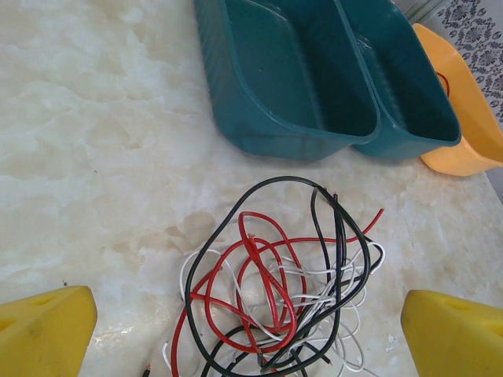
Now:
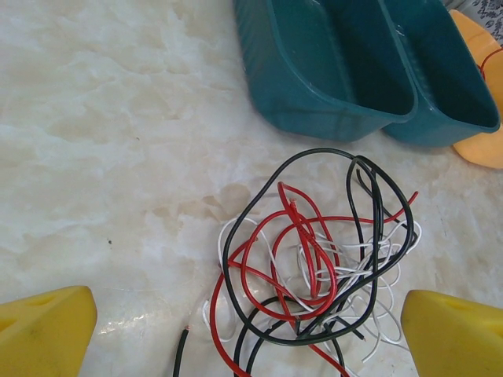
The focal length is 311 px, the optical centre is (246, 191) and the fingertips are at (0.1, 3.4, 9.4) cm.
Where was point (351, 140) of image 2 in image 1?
[318, 159]
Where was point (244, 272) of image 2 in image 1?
[207, 304]
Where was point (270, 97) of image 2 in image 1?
[233, 122]
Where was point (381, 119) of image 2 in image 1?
[344, 141]
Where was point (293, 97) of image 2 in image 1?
[255, 123]
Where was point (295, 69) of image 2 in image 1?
[254, 97]
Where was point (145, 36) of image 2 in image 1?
[104, 61]
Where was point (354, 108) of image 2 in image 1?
[316, 134]
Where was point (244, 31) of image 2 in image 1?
[207, 52]
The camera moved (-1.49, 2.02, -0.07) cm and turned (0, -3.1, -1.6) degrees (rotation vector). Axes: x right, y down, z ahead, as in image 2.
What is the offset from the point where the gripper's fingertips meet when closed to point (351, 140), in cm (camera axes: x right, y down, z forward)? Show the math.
In image 1: (318, 159)
Lens distortion: small
Without the rotation = (318, 159) rotated by (0, 3.1, 1.6) degrees = (337, 161)
Parallax in y = 161 - 140 = 21 px
Pixels from centre = 161 - 191 = -30 px
Depth = (focal length * move down - pixels from centre * move ahead) / parallax = (311 * 2.02 - (-30) * (-0.07)) / 21 = (628.22 - 2.1) / 21 = 626.12 / 21 = 29.8 cm
Right of the camera: about 10.2 cm
Down from the camera: about -4.8 cm
From the fingertips = (right, down, depth) - fingertips = (10.2, -4.8, 29.8) - (0.1, 3.4, 9.4) = (10.1, -8.2, 20.4) cm
Between the fingers? no
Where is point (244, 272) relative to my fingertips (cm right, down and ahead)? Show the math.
In image 1: (207, 304)
Lens distortion: small
Without the rotation = (207, 304) rotated by (0, 3.1, 1.6) degrees = (221, 302)
Parallax in y = 302 - 272 = 30 px
Pixels from centre = 302 - 191 = 111 px
Depth = (focal length * move down - pixels from centre * move ahead) / parallax = (311 * 2.02 - 111 * (-0.07)) / 30 = (628.22 - (-7.77)) / 30 = 635.99 / 30 = 21.2 cm
Right of the camera = (x - centre x) * depth / focal length = (244 - 246) * 21.2 / 311 = -0.1 cm
Down from the camera = (y - centre y) * depth / focal length = (272 - 191) * 21.2 / 311 = 5.5 cm
From the fingertips = (right, down, depth) - fingertips = (-0.1, 5.5, 21.2) - (0.1, 3.4, 9.4) = (-0.2, 2.1, 11.8) cm
Between the fingers? no
